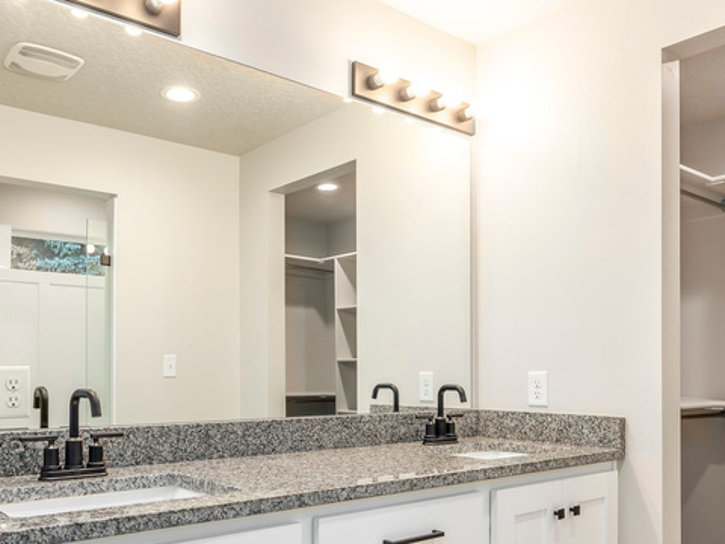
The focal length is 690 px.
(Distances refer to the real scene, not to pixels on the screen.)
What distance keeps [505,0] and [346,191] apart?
852mm

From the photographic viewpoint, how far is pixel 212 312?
202 centimetres

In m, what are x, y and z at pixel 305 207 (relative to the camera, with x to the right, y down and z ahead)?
(-0.20, -0.20, 2.32)

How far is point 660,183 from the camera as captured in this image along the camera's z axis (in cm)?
227

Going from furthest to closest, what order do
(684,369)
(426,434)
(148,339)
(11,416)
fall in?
(684,369)
(426,434)
(148,339)
(11,416)

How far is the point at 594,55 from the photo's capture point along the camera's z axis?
2.52 meters

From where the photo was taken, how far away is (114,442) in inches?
65.8

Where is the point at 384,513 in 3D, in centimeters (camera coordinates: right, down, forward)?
(5, 54, 150)

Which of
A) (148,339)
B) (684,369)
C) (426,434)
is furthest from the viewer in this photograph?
(684,369)

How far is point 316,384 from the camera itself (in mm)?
2234

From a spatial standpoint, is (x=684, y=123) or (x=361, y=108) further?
(x=684, y=123)

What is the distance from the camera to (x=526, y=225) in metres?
2.60

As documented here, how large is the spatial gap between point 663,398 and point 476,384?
0.70m

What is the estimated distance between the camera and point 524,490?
1845mm

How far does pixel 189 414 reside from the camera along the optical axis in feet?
6.17

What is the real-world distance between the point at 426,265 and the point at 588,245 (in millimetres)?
557

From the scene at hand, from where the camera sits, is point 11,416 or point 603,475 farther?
point 603,475

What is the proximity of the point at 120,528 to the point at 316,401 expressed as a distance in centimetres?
119

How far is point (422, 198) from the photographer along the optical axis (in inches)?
104

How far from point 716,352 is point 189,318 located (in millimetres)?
2777

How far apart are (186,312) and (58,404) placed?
467 millimetres

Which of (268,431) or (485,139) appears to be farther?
(485,139)

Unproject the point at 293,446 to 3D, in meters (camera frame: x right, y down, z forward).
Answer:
(-0.22, 0.55, 2.09)
